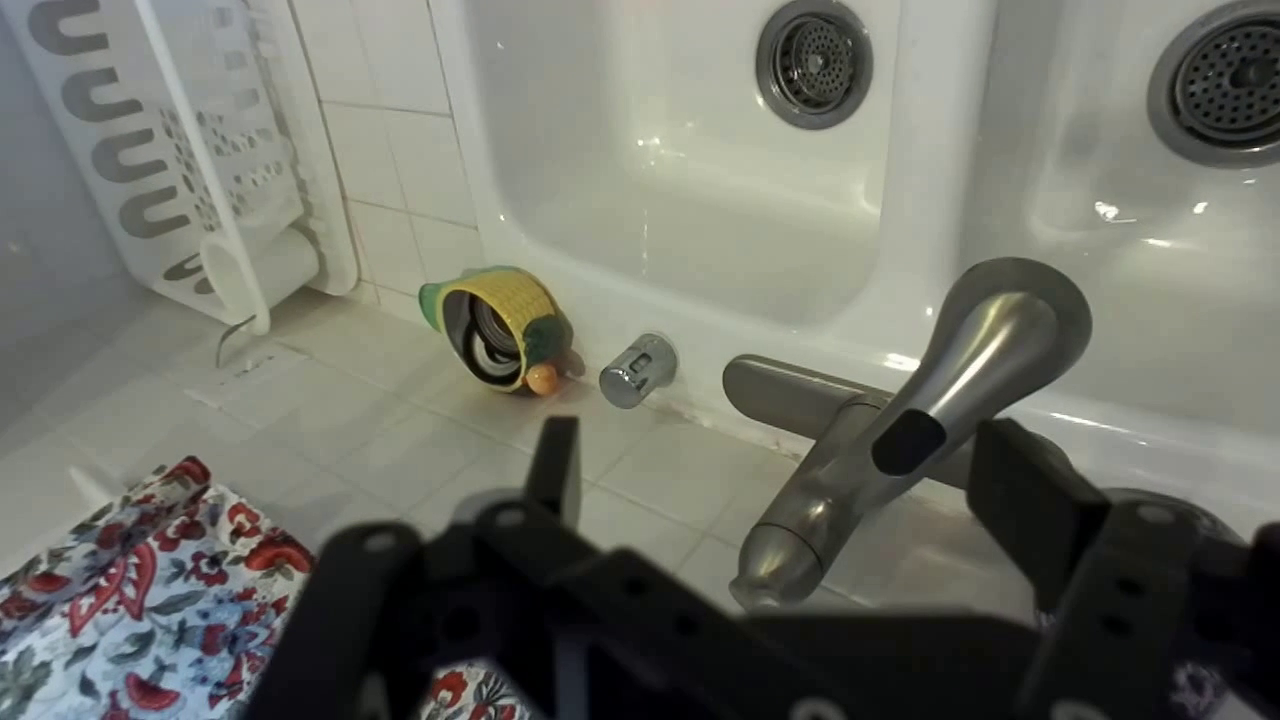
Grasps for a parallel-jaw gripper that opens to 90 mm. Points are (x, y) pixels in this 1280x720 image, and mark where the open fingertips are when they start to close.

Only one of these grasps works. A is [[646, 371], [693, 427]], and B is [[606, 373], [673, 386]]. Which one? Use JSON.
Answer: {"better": "B", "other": "finger_hits_object"}

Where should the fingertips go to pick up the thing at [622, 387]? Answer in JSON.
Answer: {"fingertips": [[615, 344], [661, 399]]}

